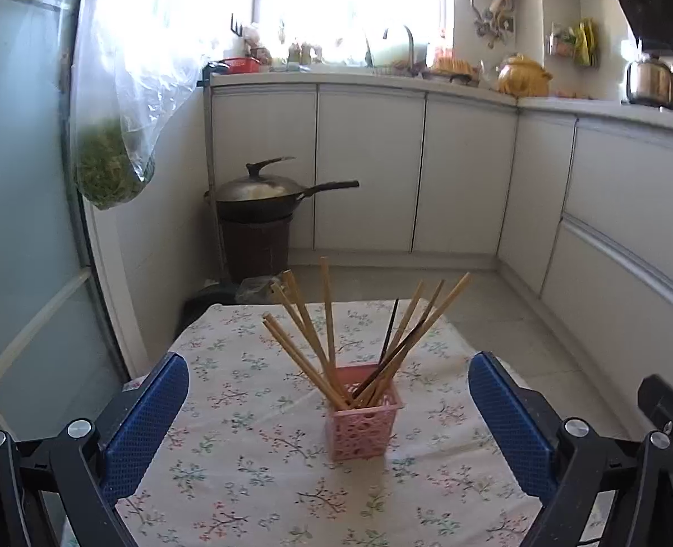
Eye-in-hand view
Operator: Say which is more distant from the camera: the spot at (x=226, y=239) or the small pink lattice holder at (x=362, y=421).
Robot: spot at (x=226, y=239)
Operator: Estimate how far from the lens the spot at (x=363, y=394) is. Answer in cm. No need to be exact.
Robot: 39
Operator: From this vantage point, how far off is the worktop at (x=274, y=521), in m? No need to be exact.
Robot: 0.30
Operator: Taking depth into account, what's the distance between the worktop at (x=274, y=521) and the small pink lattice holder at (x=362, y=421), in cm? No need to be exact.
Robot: 15
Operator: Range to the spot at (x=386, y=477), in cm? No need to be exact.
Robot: 36
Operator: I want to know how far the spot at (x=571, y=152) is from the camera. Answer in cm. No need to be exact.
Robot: 87
